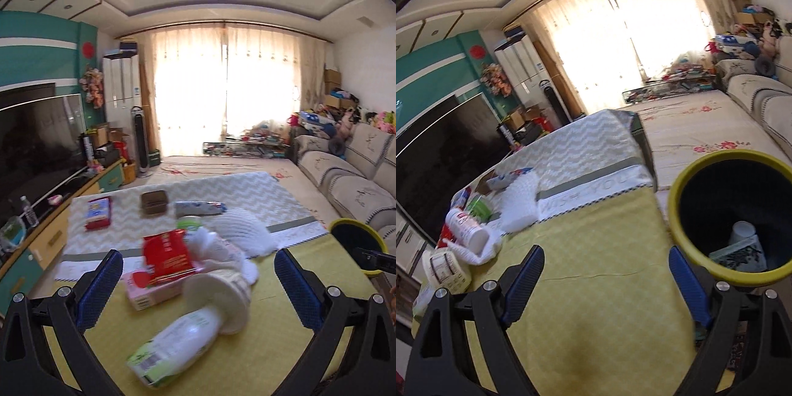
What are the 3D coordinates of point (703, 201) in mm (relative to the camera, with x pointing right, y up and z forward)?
(195, -5, 293)

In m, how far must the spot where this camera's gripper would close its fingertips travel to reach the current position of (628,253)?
0.049

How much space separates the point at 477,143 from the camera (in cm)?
167.7

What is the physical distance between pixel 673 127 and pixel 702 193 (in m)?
1.280

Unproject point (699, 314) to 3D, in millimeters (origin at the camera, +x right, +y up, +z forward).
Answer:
(44, -50, 59)

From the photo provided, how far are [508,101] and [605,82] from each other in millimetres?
1434

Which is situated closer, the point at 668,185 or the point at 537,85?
the point at 668,185

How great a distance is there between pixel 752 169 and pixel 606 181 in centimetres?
25.6

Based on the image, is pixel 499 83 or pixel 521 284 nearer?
pixel 521 284

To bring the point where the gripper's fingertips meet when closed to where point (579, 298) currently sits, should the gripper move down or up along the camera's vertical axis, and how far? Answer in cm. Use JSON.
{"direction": "down", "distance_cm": 5.5}

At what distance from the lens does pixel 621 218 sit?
0.674ft

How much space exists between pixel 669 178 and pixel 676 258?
936mm

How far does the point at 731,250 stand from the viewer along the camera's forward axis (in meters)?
0.235

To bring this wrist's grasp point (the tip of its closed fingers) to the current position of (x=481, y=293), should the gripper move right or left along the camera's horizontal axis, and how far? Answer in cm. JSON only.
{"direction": "left", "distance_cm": 6.0}

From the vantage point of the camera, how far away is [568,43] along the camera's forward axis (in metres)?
2.043

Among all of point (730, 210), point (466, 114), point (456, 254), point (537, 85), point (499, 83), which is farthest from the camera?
point (537, 85)

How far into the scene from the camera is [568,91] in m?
2.505

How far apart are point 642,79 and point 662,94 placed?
1.507ft

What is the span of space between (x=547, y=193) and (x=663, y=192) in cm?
73.0

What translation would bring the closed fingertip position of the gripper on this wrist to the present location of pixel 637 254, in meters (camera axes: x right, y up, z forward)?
(0.030, -0.015, 0.036)

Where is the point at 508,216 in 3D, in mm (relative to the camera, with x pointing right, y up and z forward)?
(-134, -29, 271)

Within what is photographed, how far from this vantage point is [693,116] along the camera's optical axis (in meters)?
1.364

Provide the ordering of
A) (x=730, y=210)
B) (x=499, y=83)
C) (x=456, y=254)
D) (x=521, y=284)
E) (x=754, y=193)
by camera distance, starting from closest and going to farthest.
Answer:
(x=521, y=284) < (x=456, y=254) < (x=754, y=193) < (x=730, y=210) < (x=499, y=83)

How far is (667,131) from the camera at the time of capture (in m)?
1.338

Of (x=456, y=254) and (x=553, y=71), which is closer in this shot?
(x=456, y=254)

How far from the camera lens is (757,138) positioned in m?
0.843

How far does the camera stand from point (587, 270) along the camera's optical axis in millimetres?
175
